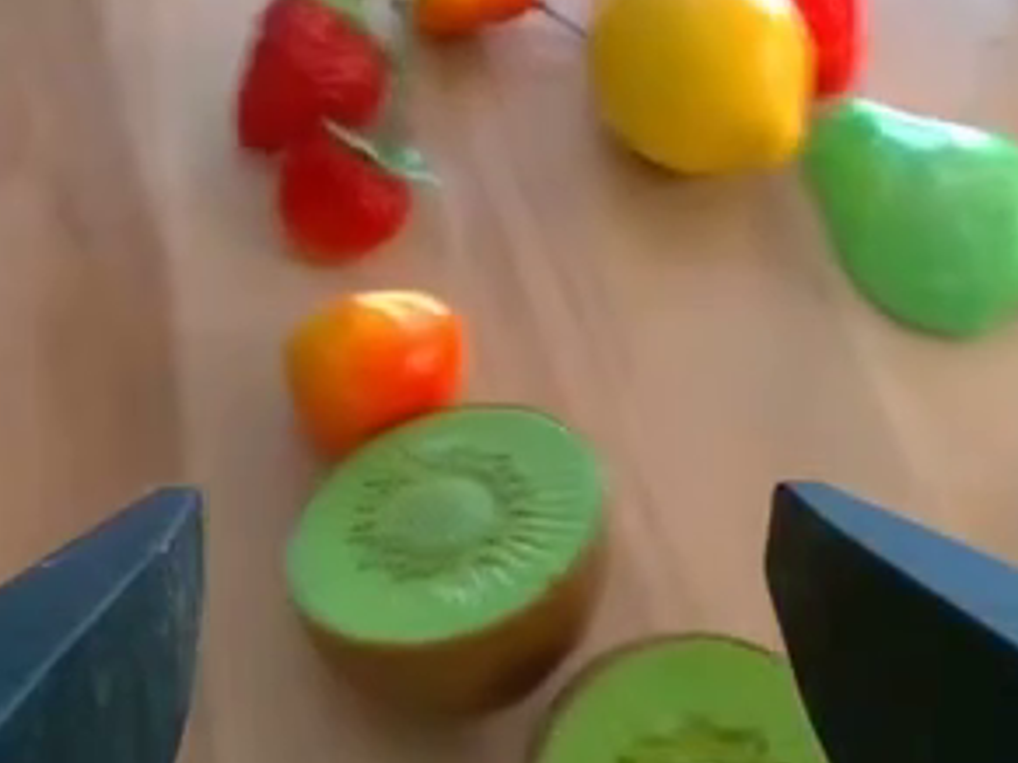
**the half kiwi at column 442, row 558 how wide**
About 46 mm

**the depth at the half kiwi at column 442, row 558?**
About 164 mm

